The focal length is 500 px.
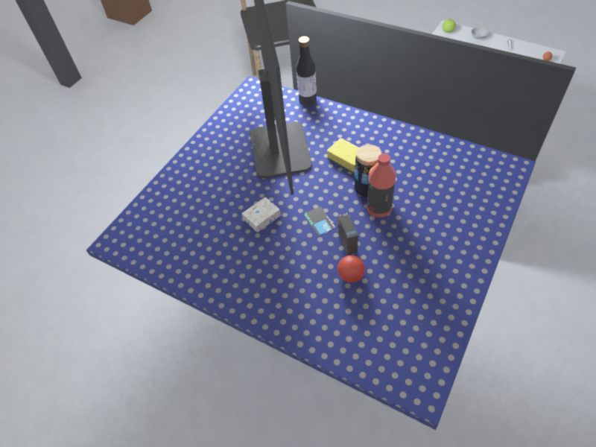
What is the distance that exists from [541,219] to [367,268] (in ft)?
5.18

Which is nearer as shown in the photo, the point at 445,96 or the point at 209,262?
the point at 209,262

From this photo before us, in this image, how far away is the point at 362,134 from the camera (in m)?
1.59

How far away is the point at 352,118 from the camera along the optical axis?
5.356 ft

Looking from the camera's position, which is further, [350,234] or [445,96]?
[445,96]

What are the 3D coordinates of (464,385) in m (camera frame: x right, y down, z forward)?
(0.668, 0.650, 2.020)

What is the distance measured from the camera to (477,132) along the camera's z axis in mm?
1882

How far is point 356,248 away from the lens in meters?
1.30

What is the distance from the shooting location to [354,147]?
1.50m

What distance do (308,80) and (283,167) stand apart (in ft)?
1.01

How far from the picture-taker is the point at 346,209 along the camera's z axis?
140.8cm

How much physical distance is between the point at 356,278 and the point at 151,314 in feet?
4.53

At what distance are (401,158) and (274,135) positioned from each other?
1.270ft

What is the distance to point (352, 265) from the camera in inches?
48.20

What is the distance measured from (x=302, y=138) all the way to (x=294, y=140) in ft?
0.09

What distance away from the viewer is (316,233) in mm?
1364

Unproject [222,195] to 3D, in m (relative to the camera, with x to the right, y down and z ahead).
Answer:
(-0.221, -0.082, 1.470)

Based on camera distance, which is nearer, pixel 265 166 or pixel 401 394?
pixel 401 394

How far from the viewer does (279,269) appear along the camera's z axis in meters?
1.30

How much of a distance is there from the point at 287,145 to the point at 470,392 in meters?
1.40

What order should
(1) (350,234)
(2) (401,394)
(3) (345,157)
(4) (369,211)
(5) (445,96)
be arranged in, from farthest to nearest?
1. (5) (445,96)
2. (3) (345,157)
3. (4) (369,211)
4. (1) (350,234)
5. (2) (401,394)

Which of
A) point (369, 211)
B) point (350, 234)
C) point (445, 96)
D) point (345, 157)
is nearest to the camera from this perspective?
point (350, 234)

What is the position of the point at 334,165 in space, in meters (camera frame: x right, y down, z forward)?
(0.109, -0.176, 1.514)
